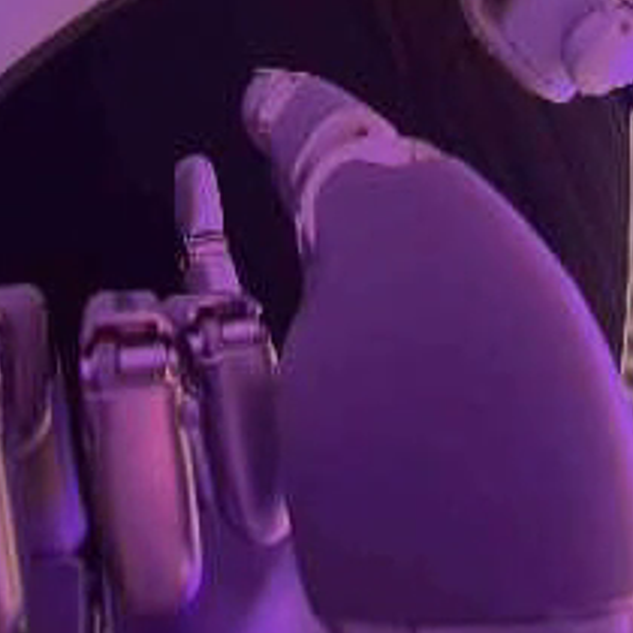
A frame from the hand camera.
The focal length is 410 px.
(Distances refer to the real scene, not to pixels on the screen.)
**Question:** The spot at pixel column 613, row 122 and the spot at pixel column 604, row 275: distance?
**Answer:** Close to 0.85 m.

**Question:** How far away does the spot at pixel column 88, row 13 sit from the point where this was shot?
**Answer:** Its depth is about 0.23 m.

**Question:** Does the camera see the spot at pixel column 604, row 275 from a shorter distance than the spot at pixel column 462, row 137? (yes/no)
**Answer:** no

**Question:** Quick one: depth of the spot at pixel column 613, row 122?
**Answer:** Depth: 1.70 m.

